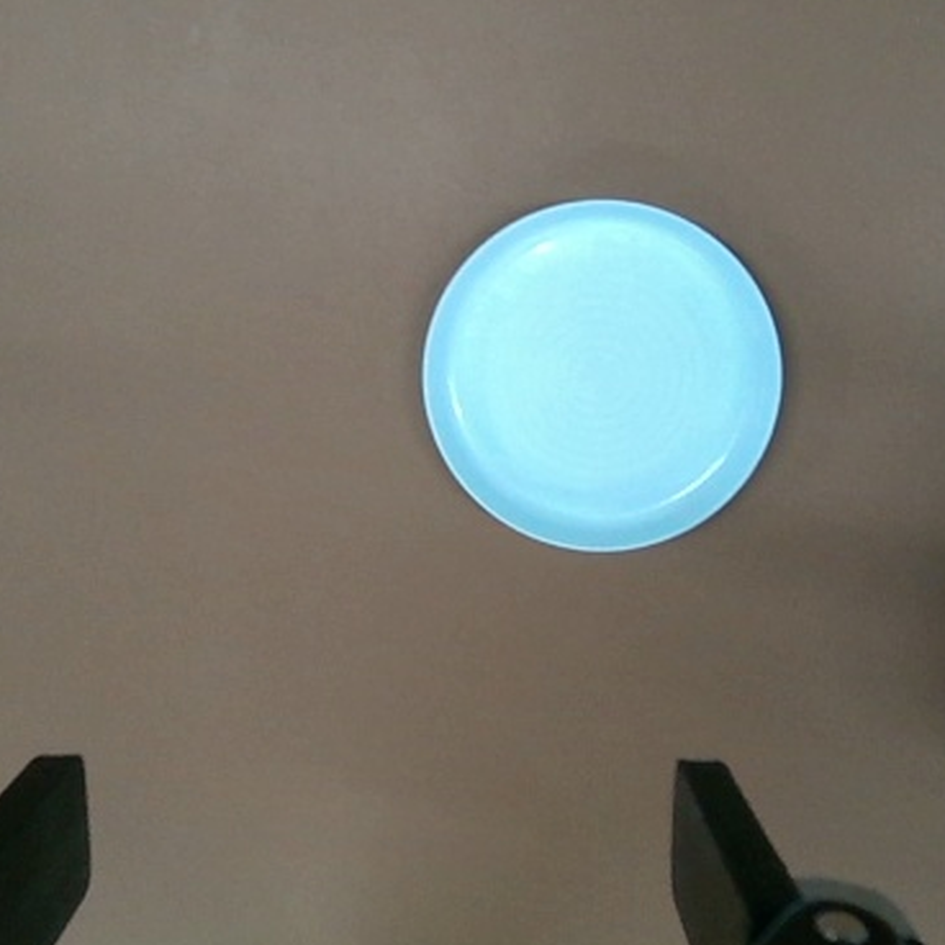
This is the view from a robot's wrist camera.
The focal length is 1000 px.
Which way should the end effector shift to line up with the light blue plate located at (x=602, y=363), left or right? right
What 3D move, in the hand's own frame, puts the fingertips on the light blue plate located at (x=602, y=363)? 95 millimeters to the right, 71 millimeters up, 375 millimeters forward
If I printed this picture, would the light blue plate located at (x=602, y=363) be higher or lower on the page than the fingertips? Higher
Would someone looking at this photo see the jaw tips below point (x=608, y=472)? Yes
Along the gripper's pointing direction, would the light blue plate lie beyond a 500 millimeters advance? No
